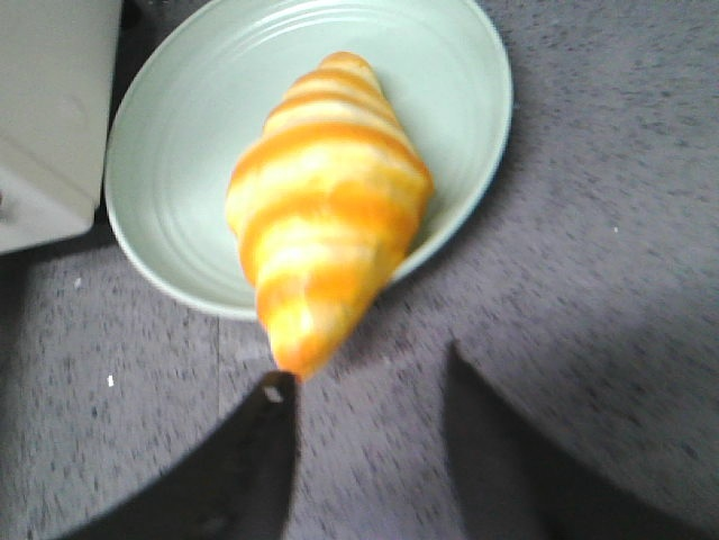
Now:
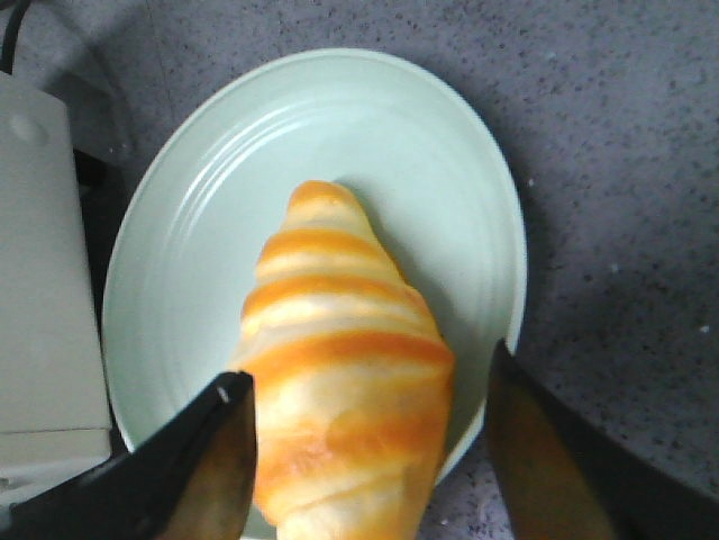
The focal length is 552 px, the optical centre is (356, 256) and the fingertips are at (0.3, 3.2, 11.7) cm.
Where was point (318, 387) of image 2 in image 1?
[335, 153]
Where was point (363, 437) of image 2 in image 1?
[357, 202]
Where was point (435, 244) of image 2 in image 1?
[430, 133]
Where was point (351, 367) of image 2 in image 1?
[366, 147]
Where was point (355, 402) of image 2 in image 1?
[359, 175]
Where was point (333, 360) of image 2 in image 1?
[353, 139]
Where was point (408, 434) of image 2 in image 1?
[389, 218]
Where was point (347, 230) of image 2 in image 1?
[371, 83]
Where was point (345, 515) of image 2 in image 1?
[327, 254]
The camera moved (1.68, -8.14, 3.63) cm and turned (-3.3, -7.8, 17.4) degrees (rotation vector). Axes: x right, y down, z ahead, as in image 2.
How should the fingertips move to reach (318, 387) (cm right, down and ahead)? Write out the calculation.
Same point in image 1: (335, 153)
Lens distortion: small
With the camera's turn undone = (335, 153) rotated by (3.3, 7.8, -17.4) degrees = (374, 120)
Shift in y = 120 - 387 = -267 px
Pixels from centre = 120 - 256 = -136 px
Depth = (focal length * move down - pixels from centre * move ahead) / shift = (552 * (-8.14) - (-136) * 3.63) / (-267) = (-4493.28 - (-493.68)) / (-267) = -3999.6 / (-267) = 15.0 cm
Right of the camera = (x - centre x) * depth / focal length = (318 - 356) * 15.0 / 552 = -1.0 cm
Down from the camera = (y - centre y) * depth / focal length = (387 - 256) * 15.0 / 552 = 3.6 cm
From the fingertips = (right, down, depth) - fingertips = (-1.0, 3.6, 15.0) - (0.3, 3.2, 11.7) = (-1.3, 0.4, 3.3) cm
Between the fingers? no
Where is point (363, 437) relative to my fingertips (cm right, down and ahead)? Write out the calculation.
Same point in image 1: (357, 202)
Lens distortion: small
With the camera's turn undone = (357, 202) rotated by (3.3, 7.8, -17.4) degrees = (410, 160)
Shift in y = 160 - 437 = -277 px
Pixels from centre = 160 - 256 = -96 px
Depth = (focal length * move down - pixels from centre * move ahead) / shift = (552 * (-8.14) - (-96) * 3.63) / (-277) = (-4493.28 - (-348.48)) / (-277) = -4144.8 / (-277) = 15.0 cm
Right of the camera = (x - centre x) * depth / focal length = (363 - 356) * 15.0 / 552 = 0.2 cm
Down from the camera = (y - centre y) * depth / focal length = (437 - 256) * 15.0 / 552 = 4.9 cm
From the fingertips = (right, down, depth) - fingertips = (0.2, 4.9, 15.0) - (0.3, 3.2, 11.7) = (-0.1, 1.7, 3.3) cm
Between the fingers? no
